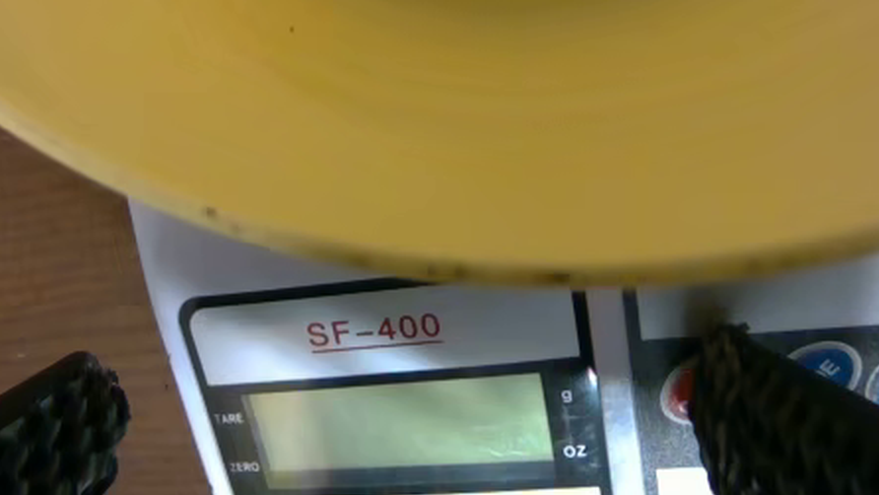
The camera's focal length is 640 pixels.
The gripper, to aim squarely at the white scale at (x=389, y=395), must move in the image down.
